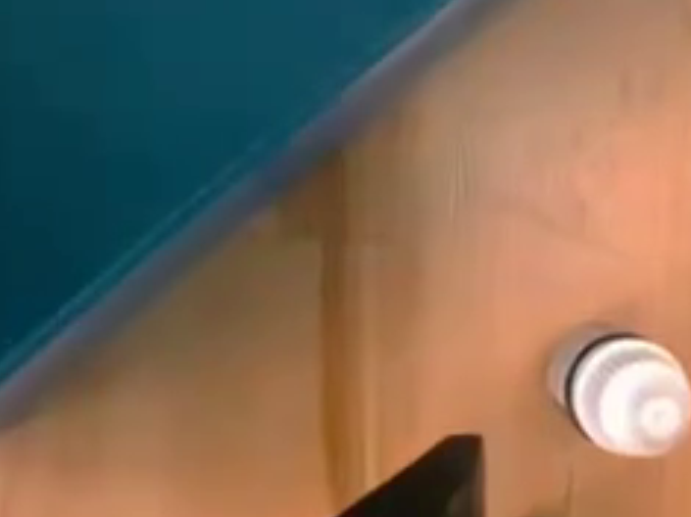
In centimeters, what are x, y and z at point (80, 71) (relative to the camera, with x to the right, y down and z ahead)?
(-4.2, -3.1, 17.5)

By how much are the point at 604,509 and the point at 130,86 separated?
0.363 ft

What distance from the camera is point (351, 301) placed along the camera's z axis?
173 mm

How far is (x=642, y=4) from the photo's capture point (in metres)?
0.17

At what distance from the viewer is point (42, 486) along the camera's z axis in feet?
0.58

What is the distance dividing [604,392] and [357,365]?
2.08 inches

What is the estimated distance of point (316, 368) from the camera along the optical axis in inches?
6.81

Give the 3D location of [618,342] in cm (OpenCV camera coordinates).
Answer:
(4.1, 1.3, 14.1)

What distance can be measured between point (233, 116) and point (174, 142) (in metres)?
0.01

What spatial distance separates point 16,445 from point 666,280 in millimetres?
116

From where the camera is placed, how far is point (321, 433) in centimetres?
17.3

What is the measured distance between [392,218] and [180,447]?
0.05m

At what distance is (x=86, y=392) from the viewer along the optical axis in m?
0.18

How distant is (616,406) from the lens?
129mm

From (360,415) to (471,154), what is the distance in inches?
1.99

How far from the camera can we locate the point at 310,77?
17.1cm

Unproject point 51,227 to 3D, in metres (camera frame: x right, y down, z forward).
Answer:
(-0.047, -0.005, 0.175)

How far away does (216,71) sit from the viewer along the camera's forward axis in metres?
0.17
